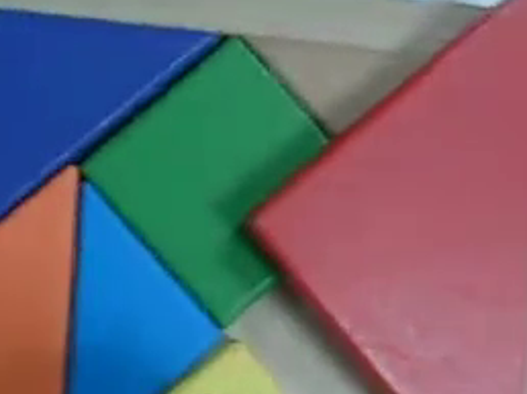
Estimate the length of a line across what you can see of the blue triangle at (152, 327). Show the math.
Physical size ~ 2.5 cm
Edges: (71, 322), (222, 332)
Apparent size = sqrt((222 - 71)**2 + (332 - 322)**2) = 151 px
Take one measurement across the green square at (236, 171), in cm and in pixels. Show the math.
Physical size ~ 3.6 cm
Edges: (152, 247), (304, 111)
Apparent size = sqrt((304 - 152)**2 + (247 - 111)**2) = 204 px
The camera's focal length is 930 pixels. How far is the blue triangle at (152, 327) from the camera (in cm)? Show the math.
Depth = focal length * physical size / apparent size = 930 * 2.5 / 151 = 15.4 cm
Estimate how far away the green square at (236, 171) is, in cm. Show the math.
Depth = focal length * physical size / apparent size = 930 * 3.6 / 204 = 16.4 cm
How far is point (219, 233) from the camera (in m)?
0.159
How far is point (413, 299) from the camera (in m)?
0.160
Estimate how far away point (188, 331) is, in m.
0.156
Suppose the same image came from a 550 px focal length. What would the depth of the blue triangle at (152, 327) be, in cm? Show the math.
Depth = focal length * physical size / apparent size = 550 * 2.5 / 151 = 9.1 cm
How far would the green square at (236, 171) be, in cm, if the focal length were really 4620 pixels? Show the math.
Depth = focal length * physical size / apparent size = 4620 * 3.6 / 204 = 81.5 cm
